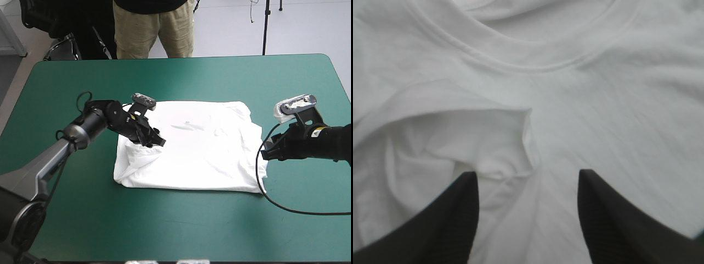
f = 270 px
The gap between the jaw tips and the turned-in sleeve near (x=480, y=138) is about 9.6 centimetres.
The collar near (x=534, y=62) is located 12.4 centimetres from the end effector's fingertips.
